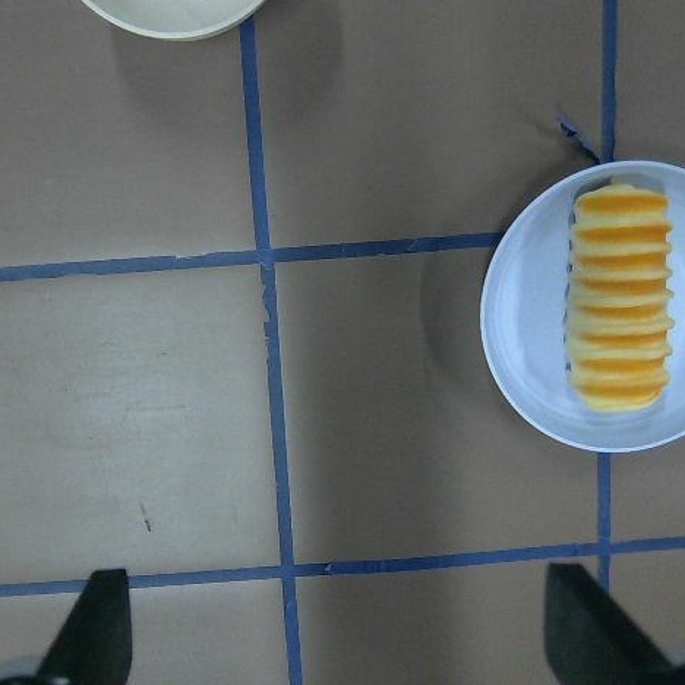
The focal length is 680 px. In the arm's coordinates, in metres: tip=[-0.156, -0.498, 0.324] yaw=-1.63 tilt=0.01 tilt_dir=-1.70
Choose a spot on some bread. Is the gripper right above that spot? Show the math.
Bread: pixel (621, 319)
Spot straight below the gripper: (294, 363)
Gap right in the image ≈ 0.214 m
Gap up in the image ≈ 0.031 m
Image right, in the arm's axes = (cos(yaw), sin(yaw)) = (cos(-1.63), sin(-1.63)) = (-0.059, -0.998)
Image up, in the arm's axes = (-sin(yaw), cos(yaw)) = (0.998, -0.059)
Move = gap right × image right + gap up × image up = 0.214 × (-0.059, -0.998) + 0.031 × (0.998, -0.059) = (0.018, -0.215) m
Goal = tip + move = (-0.156, -0.498) + (0.018, -0.215) = (-0.138, -0.713) m
Distance to move = √(0.018² + (-0.215)²) = 0.216 m
Lined up (within 0.02 m)? 0.216 ≥ 0.02, so no
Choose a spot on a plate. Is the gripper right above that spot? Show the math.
Plate: pixel (526, 319)
Spot straight below the gripper: (294, 363)
Gap right in the image ≈ 0.167 m
Gap up in the image ≈ 0.028 m
Image right, in the arm's axes = (cos(yaw), sin(yaw)) = (cos(-1.63), sin(-1.63)) = (-0.059, -0.998)
Image up, in the arm's axes = (-sin(yaw), cos(yaw)) = (0.998, -0.059)
Move = gap right × image right + gap up × image up = 0.167 × (-0.059, -0.998) + 0.028 × (0.998, -0.059) = (0.018, -0.168) m
Goal = tip + move = (-0.156, -0.498) + (0.018, -0.168) = (-0.138, -0.666) m
Distance to move = √(0.018² + (-0.168)²) = 0.169 m
Lined up (within 0.02 m)? 0.169 ≥ 0.02, so no
